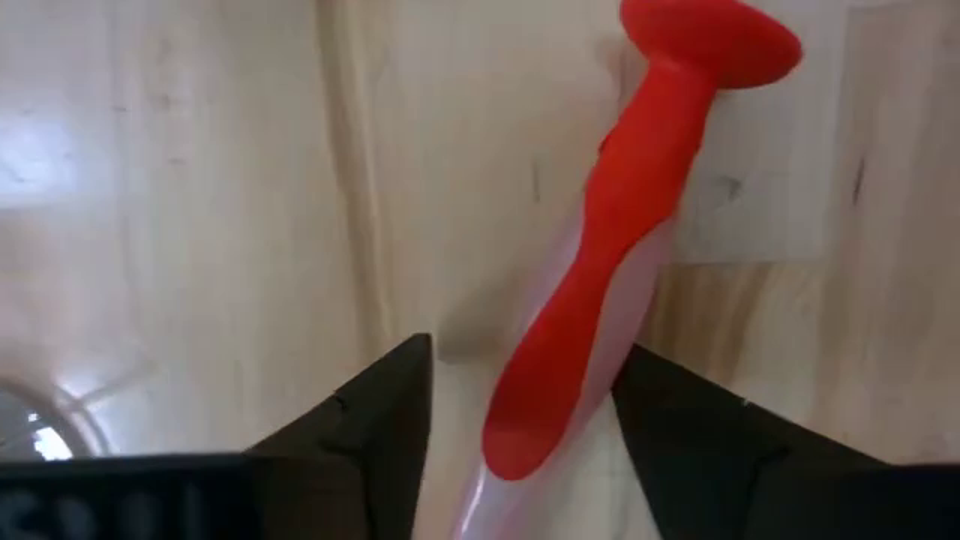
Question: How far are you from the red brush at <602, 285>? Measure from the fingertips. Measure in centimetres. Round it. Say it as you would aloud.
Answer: four centimetres

